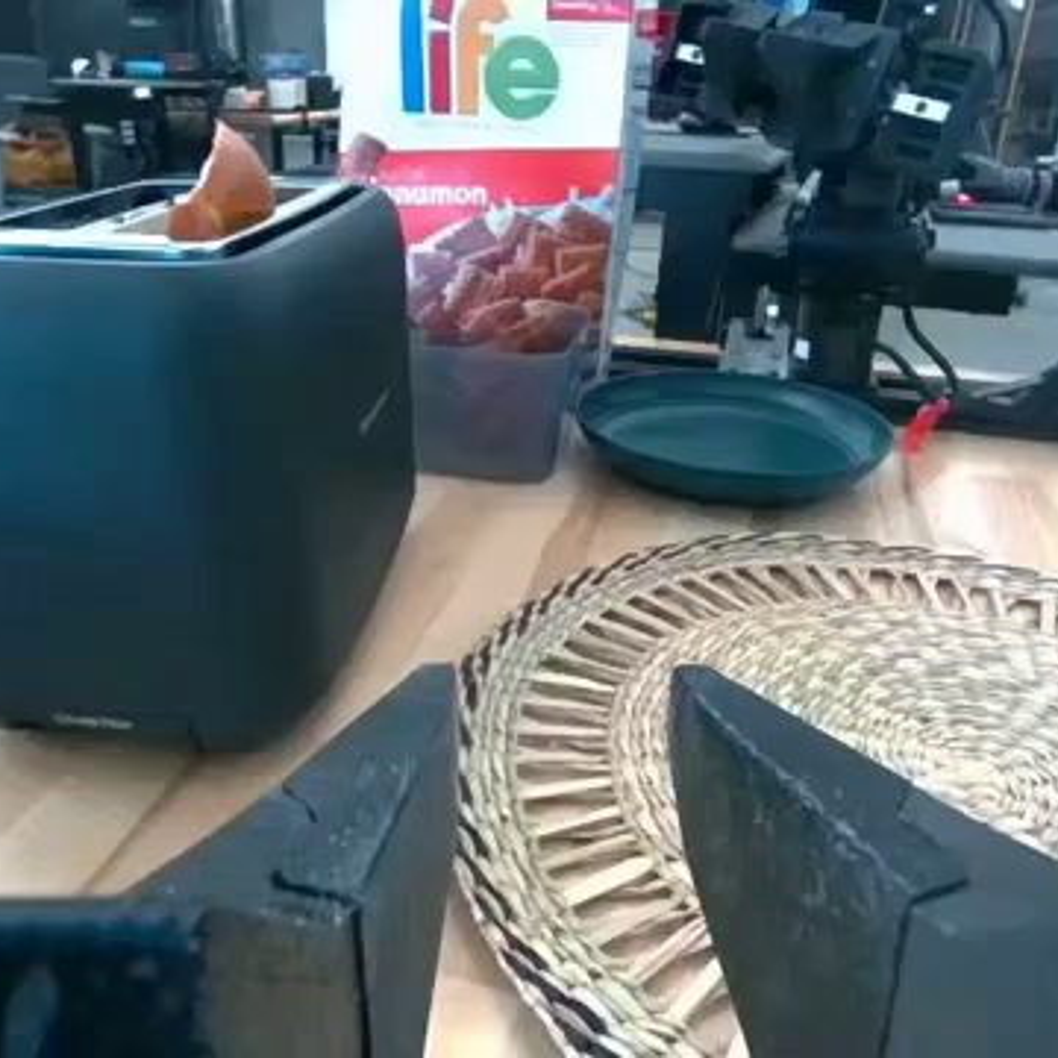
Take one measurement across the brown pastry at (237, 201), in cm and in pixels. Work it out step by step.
Physical size ≈ 2.7 cm
Edge pixels: (198, 180), (265, 217)
Apparent size = √((265 − 198)² + (217 − 180)²) = 77 px
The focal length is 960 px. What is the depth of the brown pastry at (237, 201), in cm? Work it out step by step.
Distance = focal length × physical size / apparent size = 960 × 2.7 / 77 = 33.7 cm
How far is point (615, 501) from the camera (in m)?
0.563
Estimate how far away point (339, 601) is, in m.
0.366
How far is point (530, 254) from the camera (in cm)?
66.7
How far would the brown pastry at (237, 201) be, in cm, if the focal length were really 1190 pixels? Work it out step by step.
Distance = focal length × physical size / apparent size = 1190 × 2.7 / 77 = 41.7 cm
